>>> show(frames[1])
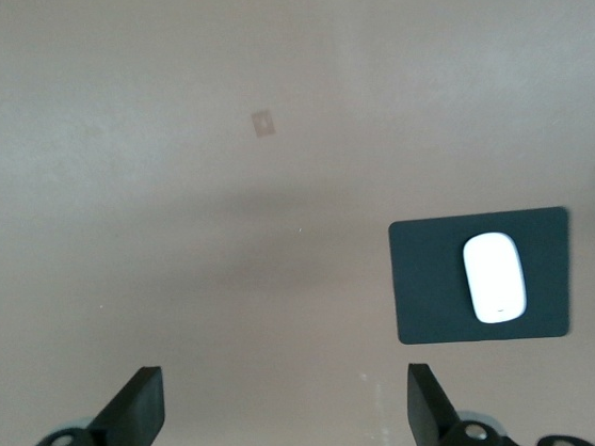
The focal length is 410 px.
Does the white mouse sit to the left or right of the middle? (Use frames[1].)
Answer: Right.
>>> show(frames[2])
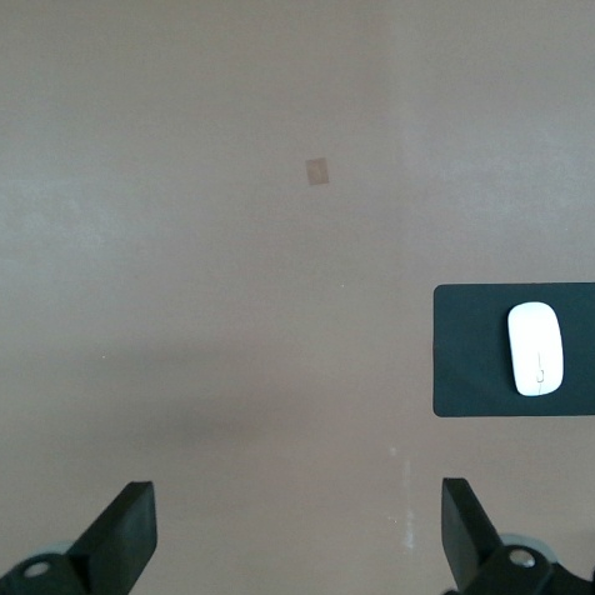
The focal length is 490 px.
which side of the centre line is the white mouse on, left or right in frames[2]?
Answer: Right.
